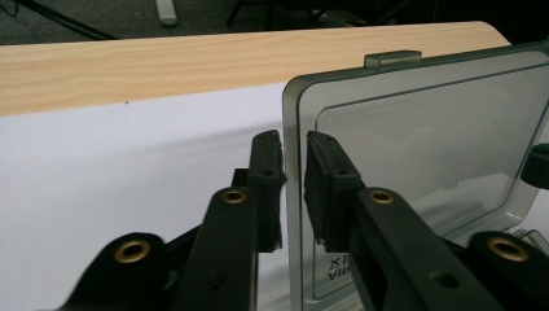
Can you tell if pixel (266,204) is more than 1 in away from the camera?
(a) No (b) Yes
b
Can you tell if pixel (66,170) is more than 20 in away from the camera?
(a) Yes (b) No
b
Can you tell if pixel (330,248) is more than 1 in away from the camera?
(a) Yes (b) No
a
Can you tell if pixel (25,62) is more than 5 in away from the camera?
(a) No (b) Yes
b
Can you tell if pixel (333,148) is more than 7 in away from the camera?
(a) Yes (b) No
b
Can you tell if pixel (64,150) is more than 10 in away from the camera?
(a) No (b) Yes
a
